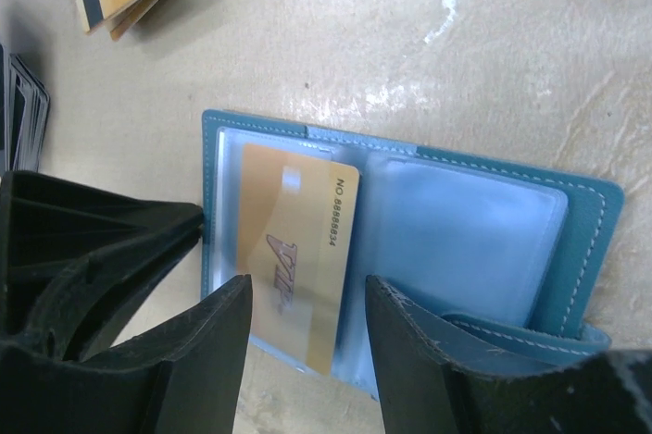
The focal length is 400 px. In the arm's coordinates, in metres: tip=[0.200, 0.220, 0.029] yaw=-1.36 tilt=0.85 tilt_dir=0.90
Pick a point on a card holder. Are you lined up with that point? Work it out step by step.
Card holder: pixel (482, 230)
Spot straight below the gripper: (332, 276)
Offset right in the image ≈ 0.055 m
Offset up in the image ≈ 0.026 m
Image right, in the arm's axes = (cos(yaw), sin(yaw)) = (cos(-1.36), sin(-1.36)) = (0.209, -0.978)
Image up, in the arm's axes = (-sin(yaw), cos(yaw)) = (0.978, 0.209)
Move = offset right * image right + offset up * image up = 0.055 * (0.209, -0.978) + 0.026 * (0.978, 0.209) = (0.037, -0.048) m
New position = tip + move = (0.200, 0.220) + (0.037, -0.048) = (0.237, 0.172) m
Distance to move = sqrt(0.037^2 + (-0.048)^2) = 0.061 m
Lined up (within 0.02 m)? 0.061 >= 0.02, so no
